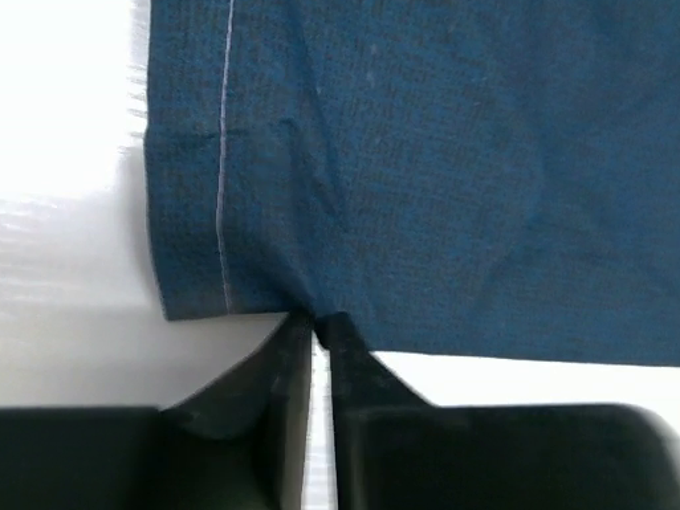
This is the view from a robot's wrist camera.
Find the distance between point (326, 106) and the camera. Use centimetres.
roughly 14.1 cm
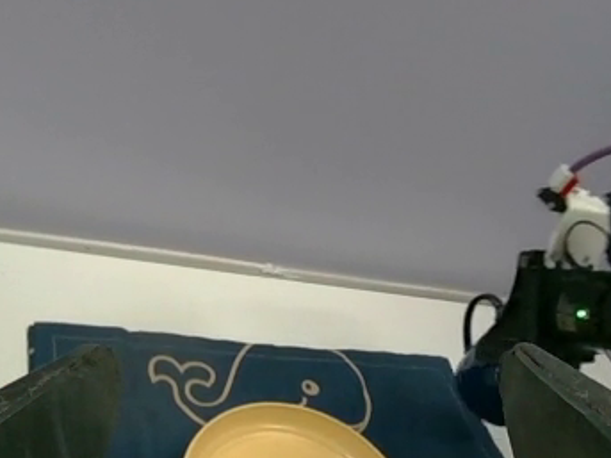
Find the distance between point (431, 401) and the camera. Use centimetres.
roughly 74.2 cm
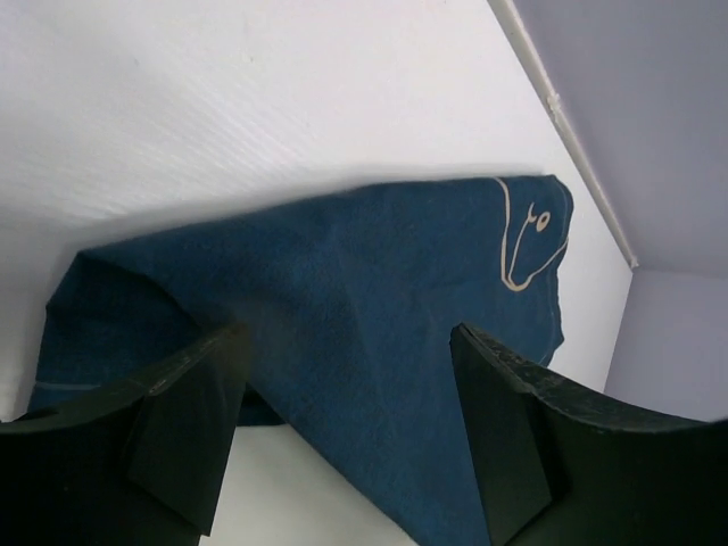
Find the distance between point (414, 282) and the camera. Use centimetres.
roughly 26.9 cm
